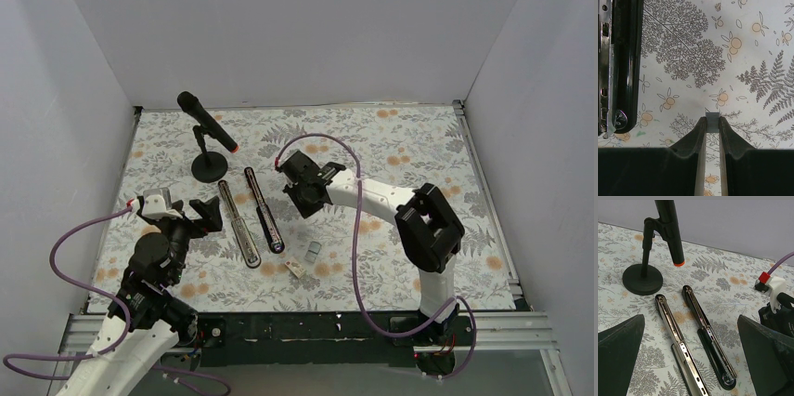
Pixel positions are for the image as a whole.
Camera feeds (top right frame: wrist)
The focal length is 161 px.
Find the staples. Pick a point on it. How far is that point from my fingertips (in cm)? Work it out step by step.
Where the fingertips would meet: pixel (713, 120), depth ≈ 14.9 cm
Staples: pixel (713, 117), depth ≈ 14.3 cm
Forward = object depth - fingertip depth = 14.3 - 14.9 = -0.6 cm
Right of the fingertips ≈ 0.0 cm
Down from the fingertips ≈ -0.3 cm
Distance = sqrt(forward^2 + right^2 + down^2) = sqrt((-0.6)^2 + 0.0^2 + (-0.3)^2) = 0.7 cm
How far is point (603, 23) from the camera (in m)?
0.125
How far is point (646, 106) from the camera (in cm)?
18.6
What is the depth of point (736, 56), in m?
0.166
